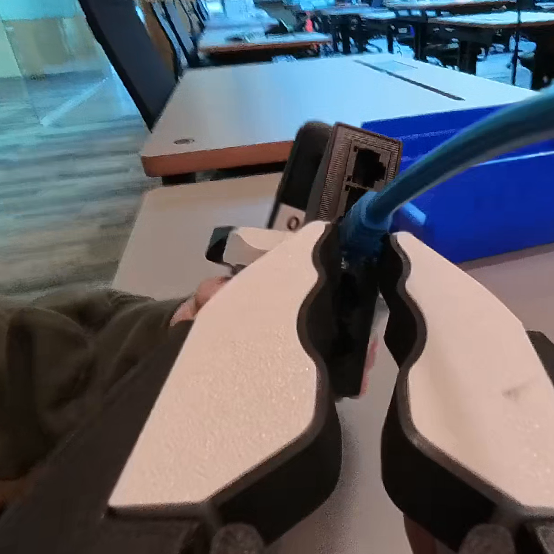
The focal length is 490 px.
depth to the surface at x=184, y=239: 59.5 centimetres
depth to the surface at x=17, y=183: 360.2 centimetres
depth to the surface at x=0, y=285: 227.9 centimetres
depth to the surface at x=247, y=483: 6.8 centimetres
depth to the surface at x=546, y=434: 6.7 centimetres
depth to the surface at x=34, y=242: 263.8 centimetres
